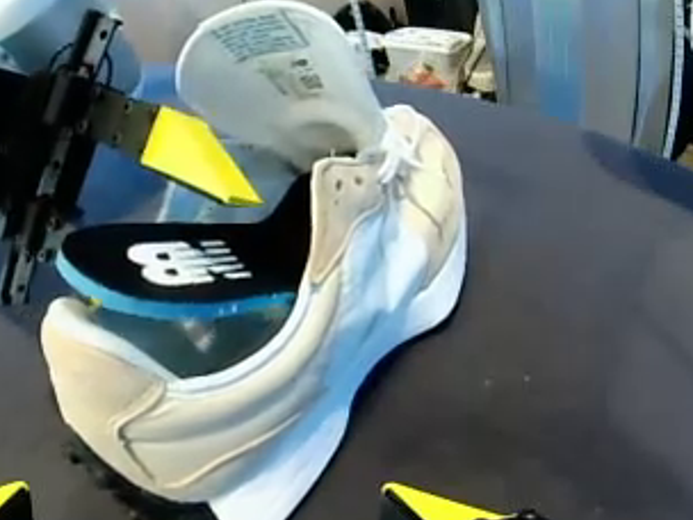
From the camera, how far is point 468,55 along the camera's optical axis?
215.8 cm

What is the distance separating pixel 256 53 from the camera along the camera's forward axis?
0.581 feet

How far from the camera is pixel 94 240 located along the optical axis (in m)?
0.146

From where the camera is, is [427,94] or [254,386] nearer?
[254,386]

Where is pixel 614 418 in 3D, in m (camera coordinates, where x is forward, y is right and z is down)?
(0.202, 0.137, 0.070)

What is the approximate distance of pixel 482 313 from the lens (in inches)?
10.32

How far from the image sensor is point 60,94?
161 mm

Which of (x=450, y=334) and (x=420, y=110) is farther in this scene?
(x=420, y=110)

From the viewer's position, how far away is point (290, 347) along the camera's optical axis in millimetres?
158

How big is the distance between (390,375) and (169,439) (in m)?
0.128

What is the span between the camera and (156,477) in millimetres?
144

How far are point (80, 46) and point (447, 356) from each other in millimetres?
226

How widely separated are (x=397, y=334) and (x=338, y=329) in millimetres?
59

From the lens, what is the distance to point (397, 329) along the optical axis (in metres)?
0.228

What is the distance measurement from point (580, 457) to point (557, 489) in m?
0.020

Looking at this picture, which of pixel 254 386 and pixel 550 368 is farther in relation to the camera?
pixel 550 368

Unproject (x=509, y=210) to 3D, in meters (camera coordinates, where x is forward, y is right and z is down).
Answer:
(0.325, 0.116, -0.035)
